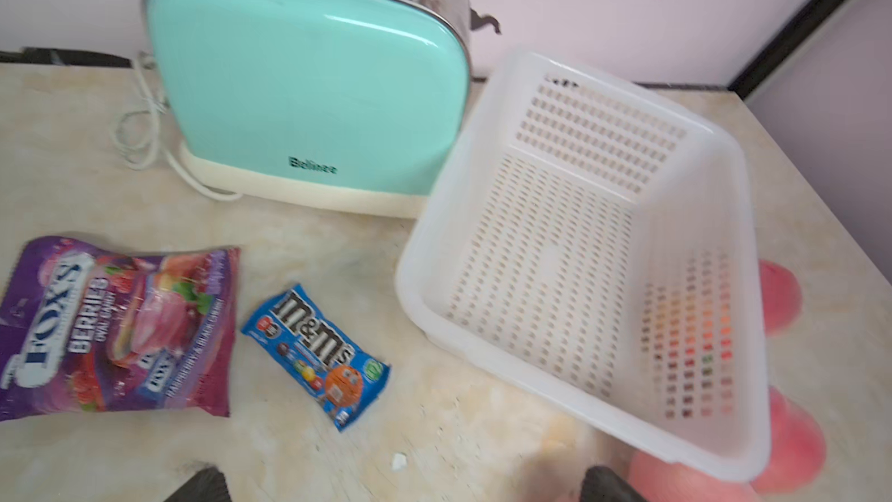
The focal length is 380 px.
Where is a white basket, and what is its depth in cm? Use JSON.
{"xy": [578, 273], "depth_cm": 40.3}
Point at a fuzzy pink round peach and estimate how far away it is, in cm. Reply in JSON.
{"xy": [797, 460], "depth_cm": 28.1}
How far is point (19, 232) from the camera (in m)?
0.334
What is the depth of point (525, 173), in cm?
45.9
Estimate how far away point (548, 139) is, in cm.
46.0
